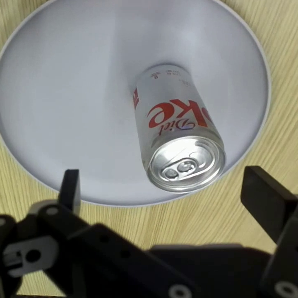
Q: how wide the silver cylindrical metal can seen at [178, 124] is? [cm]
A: About 5.3 centimetres across.
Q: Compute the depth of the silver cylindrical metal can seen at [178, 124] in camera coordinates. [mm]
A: Close to 198 millimetres.
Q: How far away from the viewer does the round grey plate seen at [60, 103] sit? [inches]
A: The round grey plate seen at [60, 103] sits about 11.9 inches away.
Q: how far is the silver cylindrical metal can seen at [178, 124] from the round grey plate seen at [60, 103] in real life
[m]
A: Just about 0.141 metres.
